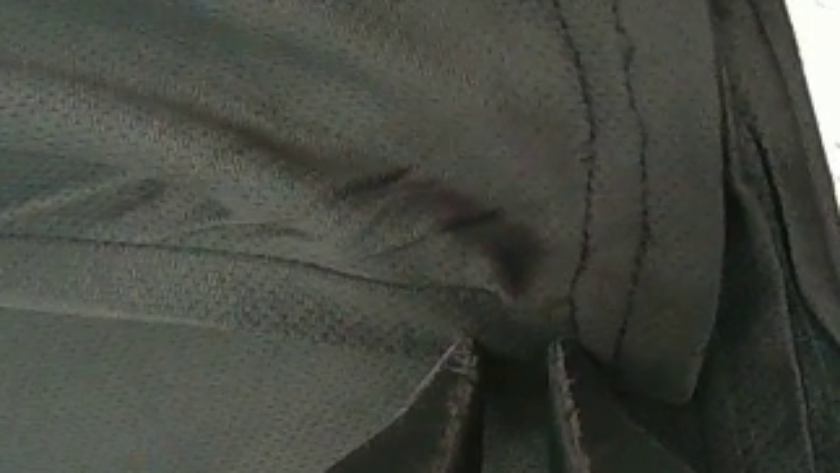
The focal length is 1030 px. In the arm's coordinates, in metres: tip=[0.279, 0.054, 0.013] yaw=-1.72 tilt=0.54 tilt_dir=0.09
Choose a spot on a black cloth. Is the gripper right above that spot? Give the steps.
Black cloth: pixel (230, 6)
Spot straight below the gripper: (521, 342)
Offset right in the picture ≈ -0.042 m
Offset up in the picture ≈ 0.049 m
Picture right, in the arm's axes = (cos(yaw), sin(yaw)) = (cos(-1.72), sin(-1.72)) = (-0.149, -0.989)
Picture up, in the arm's axes = (-sin(yaw), cos(yaw)) = (0.989, -0.149)
Move = offset right * picture right + offset up * picture up = -0.042 * (-0.149, -0.989) + 0.049 * (0.989, -0.149) = (0.055, 0.034) m
Target = tip + move = (0.279, 0.054) + (0.055, 0.034) = (0.334, 0.088) m
Length of the move = sqrt(0.055^2 + 0.034^2) = 0.065 m
Lined up (within 0.02 m)? 0.065 >= 0.02, so no
